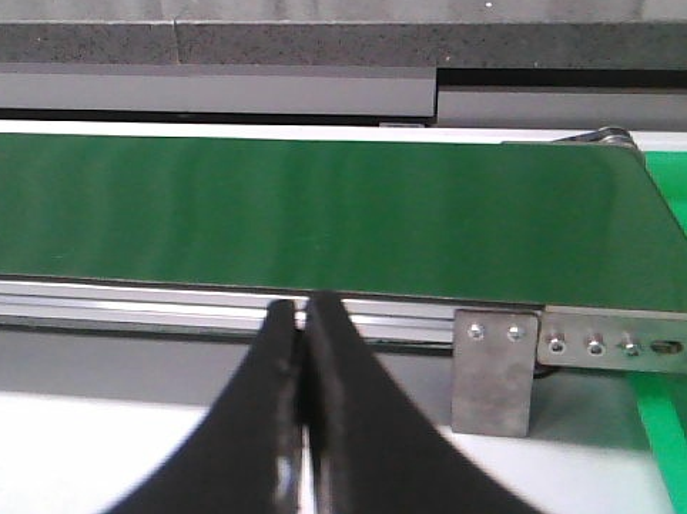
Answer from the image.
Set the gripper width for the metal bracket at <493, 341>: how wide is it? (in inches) 1.3 inches
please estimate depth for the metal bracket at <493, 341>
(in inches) 11.6 inches
